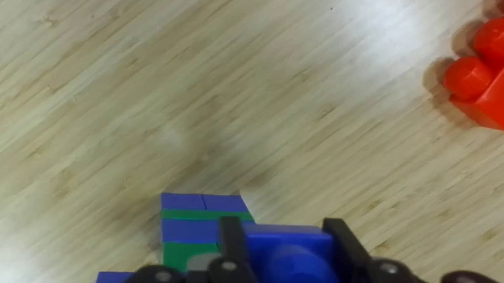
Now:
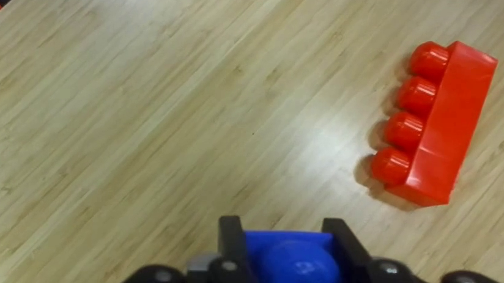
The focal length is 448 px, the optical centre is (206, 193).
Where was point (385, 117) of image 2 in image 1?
[483, 17]
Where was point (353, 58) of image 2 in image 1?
out of view
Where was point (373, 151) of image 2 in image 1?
[454, 55]
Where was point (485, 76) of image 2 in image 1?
out of view
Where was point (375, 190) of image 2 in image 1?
[439, 98]
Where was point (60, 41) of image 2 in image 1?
out of view
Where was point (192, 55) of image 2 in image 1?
out of view
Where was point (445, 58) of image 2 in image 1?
out of view
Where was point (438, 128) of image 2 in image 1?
out of view
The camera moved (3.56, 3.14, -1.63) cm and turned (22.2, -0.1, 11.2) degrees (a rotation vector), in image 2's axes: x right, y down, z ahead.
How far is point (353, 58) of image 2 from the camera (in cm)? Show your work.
Match in image 1: out of view, so can't triangulate
Depth ≈ 37.5 cm
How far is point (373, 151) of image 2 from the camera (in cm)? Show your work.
Match in image 1: (454, 55)
Lens distortion: small
Corrected for the turn = (454, 55) rotated by (-22.2, 0.1, -11.2) degrees = (427, 189)
Shift in x = 427 − 373 = 54 px
Pixels from centre = 427 − 206 = 221 px
Depth = (focal length × move right − pixels from centre × move ahead) ÷ shift = (448 × 3.56 − 221 × (-1.63)) ÷ 54 = (1594.88 − (-360.23)) ÷ 54 = 1955.11 ÷ 54 = 36.2 cm
